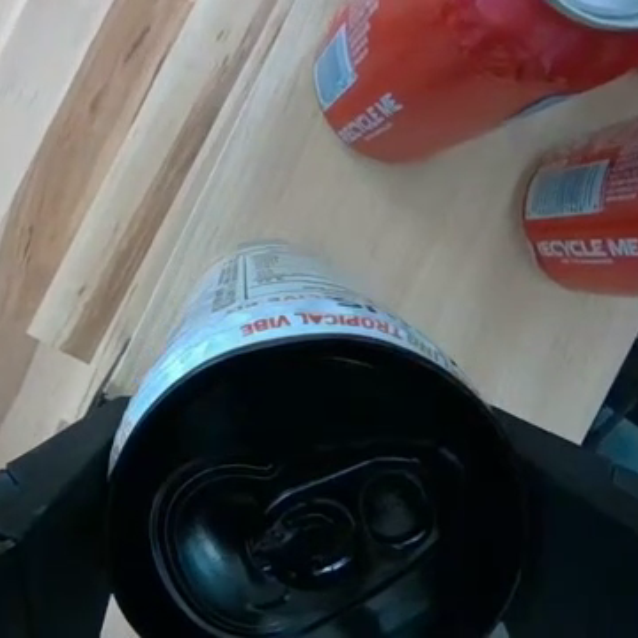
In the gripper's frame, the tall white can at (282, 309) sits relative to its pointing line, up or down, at 2.8 centimetres up.
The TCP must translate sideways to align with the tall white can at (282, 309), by 0.4 centimetres left.
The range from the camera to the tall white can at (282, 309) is 8.6 centimetres.
